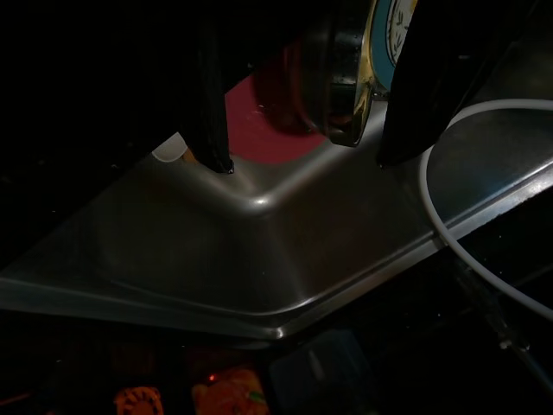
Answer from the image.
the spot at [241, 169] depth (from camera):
19.7 inches.
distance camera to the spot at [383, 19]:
13.2 inches.
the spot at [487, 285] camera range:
17.4 inches.
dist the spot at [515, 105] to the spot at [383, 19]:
8.0 inches.
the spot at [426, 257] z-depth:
17.7 inches.
